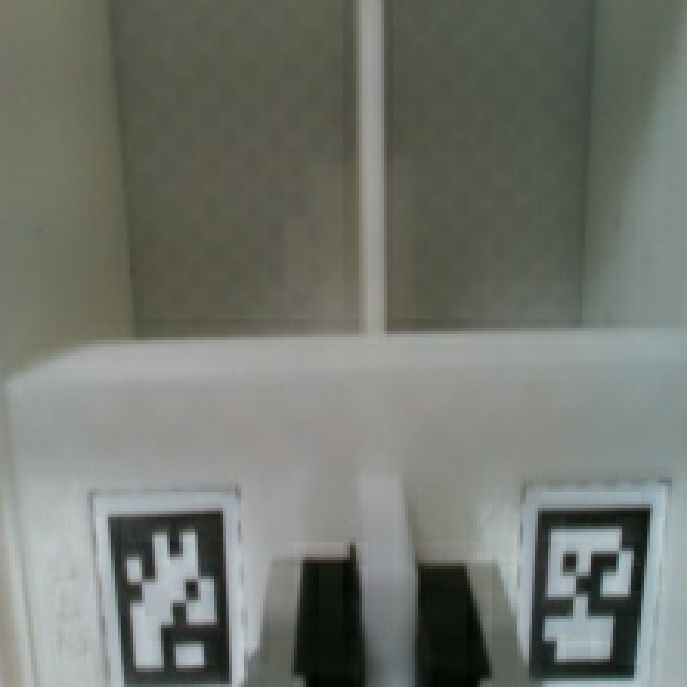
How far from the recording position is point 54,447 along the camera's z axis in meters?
0.07

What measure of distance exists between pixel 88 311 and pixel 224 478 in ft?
0.14

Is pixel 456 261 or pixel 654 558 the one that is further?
pixel 456 261

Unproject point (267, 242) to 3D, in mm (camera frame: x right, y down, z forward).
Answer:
(-21, -15, 133)

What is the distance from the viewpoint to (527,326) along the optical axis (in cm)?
13.7

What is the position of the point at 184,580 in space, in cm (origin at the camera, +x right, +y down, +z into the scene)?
(-2.4, 2.0, 7.5)

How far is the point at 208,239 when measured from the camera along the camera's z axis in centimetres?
13.3

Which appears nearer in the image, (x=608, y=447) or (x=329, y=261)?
(x=608, y=447)

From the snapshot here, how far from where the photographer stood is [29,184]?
0.275 ft

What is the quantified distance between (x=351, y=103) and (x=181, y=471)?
0.252 feet

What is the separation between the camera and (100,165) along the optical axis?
10.1 cm

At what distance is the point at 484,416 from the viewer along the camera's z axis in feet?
0.23

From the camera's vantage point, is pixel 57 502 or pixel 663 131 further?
pixel 663 131

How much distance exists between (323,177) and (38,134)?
6.6cm

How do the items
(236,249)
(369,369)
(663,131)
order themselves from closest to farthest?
1. (369,369)
2. (663,131)
3. (236,249)

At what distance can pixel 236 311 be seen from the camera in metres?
0.14

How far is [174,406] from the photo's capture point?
7.1cm

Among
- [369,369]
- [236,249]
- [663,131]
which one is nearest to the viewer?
[369,369]

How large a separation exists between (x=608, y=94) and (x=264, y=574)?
105 millimetres

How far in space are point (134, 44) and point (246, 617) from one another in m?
0.09

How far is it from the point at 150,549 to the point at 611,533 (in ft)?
0.26

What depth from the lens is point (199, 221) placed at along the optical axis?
132 mm

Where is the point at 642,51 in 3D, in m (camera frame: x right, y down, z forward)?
(0.066, -0.036, 0.107)
